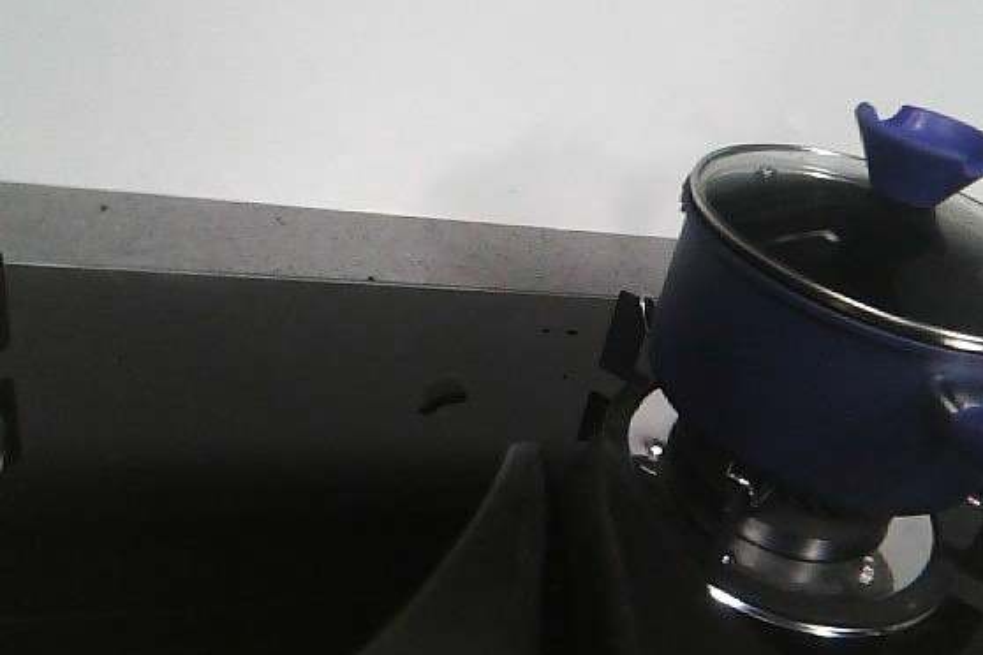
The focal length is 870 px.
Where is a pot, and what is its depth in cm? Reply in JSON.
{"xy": [864, 326], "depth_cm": 29.1}
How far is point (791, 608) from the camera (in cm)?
35.8
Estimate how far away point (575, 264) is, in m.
0.593
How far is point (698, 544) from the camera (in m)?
0.384
